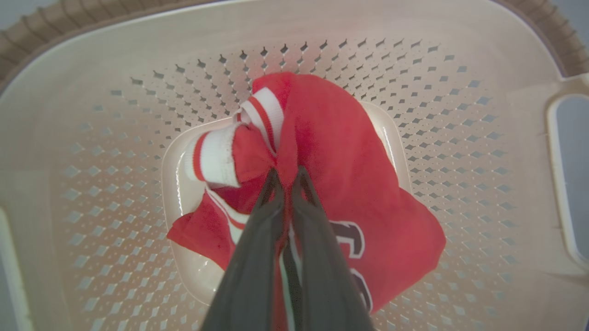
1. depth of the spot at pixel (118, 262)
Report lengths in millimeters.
Around 149 mm
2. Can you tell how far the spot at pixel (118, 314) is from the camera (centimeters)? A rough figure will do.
Around 14 cm
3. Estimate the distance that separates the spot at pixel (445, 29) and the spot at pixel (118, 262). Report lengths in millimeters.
Around 253 mm
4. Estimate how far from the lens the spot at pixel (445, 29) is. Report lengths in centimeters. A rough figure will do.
Around 13 cm
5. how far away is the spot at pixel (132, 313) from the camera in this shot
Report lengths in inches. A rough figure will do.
Around 6 in
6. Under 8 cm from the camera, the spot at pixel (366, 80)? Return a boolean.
False
